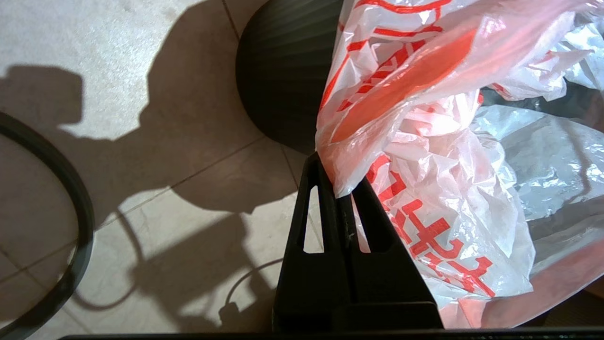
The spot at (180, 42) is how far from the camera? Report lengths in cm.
About 34 cm.
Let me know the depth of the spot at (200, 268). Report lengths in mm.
Estimated at 409 mm.
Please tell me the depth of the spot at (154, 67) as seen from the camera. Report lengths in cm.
Approximately 33 cm.
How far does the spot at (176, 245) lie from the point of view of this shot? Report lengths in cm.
Roughly 38 cm from the viewpoint.
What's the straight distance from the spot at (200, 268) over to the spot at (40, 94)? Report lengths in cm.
Roughly 26 cm in a straight line.
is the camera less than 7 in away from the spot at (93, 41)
nope
